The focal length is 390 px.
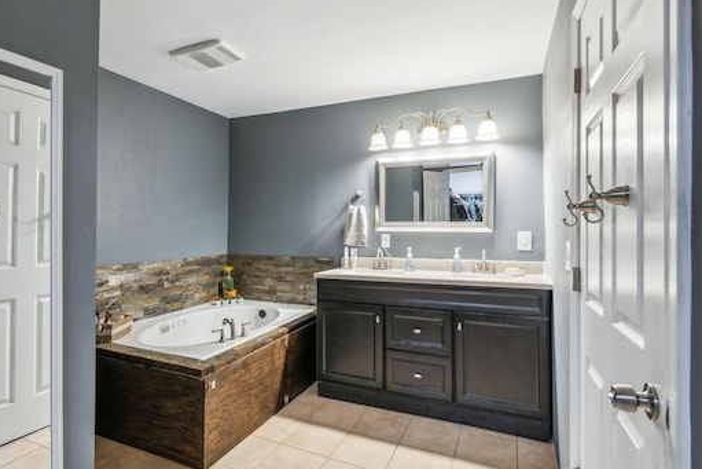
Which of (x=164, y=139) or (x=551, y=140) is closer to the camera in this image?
(x=551, y=140)

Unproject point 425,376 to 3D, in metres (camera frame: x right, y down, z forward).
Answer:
(0.49, 0.96, 2.65)

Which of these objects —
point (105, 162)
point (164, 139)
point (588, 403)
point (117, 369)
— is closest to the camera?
point (588, 403)

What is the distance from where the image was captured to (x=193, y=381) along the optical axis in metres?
1.98

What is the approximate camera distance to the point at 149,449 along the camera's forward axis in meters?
2.10

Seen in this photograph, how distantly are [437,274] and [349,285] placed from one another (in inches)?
25.7

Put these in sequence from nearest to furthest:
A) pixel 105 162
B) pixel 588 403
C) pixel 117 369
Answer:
pixel 588 403 → pixel 117 369 → pixel 105 162

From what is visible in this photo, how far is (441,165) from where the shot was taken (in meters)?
3.27

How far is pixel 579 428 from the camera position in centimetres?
149

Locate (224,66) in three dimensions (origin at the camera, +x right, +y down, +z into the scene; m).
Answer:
(-0.91, -1.19, 2.76)

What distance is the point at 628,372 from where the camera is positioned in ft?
3.04

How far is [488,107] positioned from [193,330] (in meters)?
2.98

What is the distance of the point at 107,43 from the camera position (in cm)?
237

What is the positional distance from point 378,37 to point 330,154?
1332 millimetres

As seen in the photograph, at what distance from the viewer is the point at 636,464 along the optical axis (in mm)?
860

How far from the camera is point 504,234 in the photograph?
3.10 meters

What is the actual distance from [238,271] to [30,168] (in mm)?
2865

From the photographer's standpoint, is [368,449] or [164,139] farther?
[164,139]

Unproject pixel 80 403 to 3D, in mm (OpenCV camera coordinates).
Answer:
(-930, 580, 1254)

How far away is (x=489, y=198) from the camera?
3116mm

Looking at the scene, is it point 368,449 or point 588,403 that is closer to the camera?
point 588,403

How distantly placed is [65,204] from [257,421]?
181 centimetres

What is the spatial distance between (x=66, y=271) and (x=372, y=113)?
2.79m
